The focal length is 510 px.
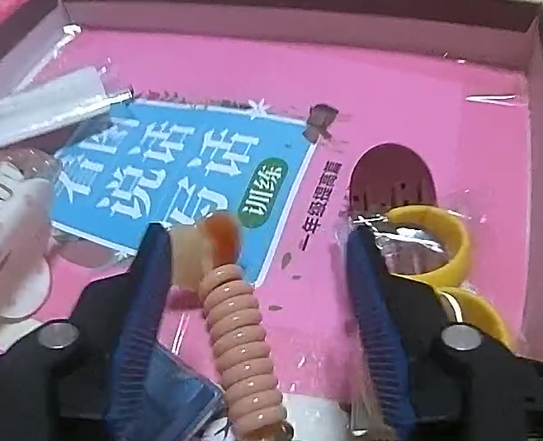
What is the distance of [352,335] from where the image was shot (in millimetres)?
167

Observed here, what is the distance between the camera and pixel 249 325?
5.91 inches

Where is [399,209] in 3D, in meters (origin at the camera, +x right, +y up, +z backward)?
(0.043, 0.003, -0.166)

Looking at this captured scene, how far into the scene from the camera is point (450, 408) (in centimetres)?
7.3

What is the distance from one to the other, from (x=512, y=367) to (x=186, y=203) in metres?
0.15

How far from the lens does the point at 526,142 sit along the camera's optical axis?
20.1 cm

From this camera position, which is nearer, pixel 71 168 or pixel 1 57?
pixel 71 168

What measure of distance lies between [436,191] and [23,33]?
261mm

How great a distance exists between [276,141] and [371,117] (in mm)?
45

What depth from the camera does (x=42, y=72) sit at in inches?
11.26

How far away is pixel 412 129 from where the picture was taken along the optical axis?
21.5 centimetres

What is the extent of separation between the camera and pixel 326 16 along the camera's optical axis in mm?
246

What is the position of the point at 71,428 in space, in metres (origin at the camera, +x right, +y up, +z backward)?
(-0.031, -0.035, -0.072)

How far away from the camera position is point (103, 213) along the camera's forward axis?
0.21 meters

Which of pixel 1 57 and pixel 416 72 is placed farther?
pixel 1 57

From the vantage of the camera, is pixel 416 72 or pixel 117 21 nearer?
pixel 416 72

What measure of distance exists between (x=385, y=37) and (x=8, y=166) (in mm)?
189
